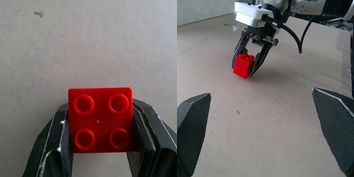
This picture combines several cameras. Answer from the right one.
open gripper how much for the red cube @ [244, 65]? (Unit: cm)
3.4 cm
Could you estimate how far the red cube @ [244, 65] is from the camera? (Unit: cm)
28.4 cm
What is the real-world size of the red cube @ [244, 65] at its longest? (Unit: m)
0.049 m
